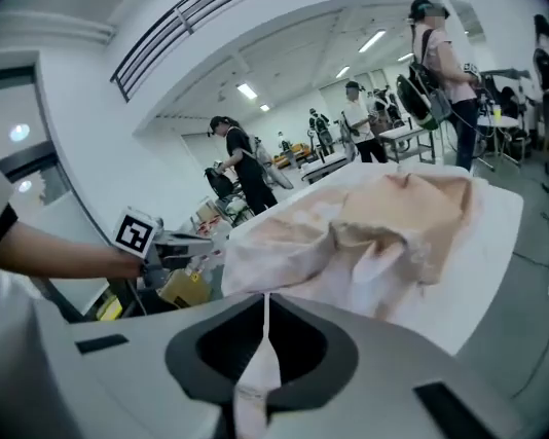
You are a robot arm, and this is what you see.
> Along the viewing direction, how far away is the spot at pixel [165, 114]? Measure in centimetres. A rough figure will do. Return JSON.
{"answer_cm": 239}
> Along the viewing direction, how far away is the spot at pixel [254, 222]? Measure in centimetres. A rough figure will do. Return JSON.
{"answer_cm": 67}
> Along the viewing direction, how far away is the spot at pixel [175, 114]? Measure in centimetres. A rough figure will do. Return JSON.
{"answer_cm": 265}
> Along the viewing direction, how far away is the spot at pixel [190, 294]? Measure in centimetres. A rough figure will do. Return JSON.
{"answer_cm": 136}
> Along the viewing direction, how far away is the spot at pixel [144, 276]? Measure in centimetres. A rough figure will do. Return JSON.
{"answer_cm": 22}
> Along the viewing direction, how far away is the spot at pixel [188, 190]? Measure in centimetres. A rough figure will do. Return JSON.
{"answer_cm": 278}
